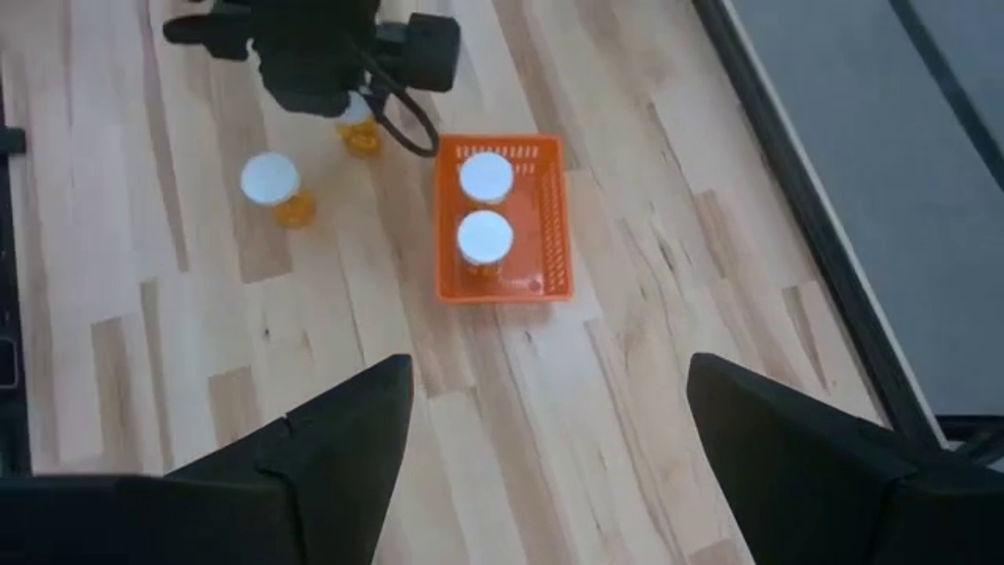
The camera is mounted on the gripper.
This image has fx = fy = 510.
> Give me the width of the white cap @ (487, 229), please. Roughly is fine.
around 2 inches
> How far off is the orange basket @ (531, 277) from the white cap @ (487, 229)? Roughly is fine.
around 3 inches
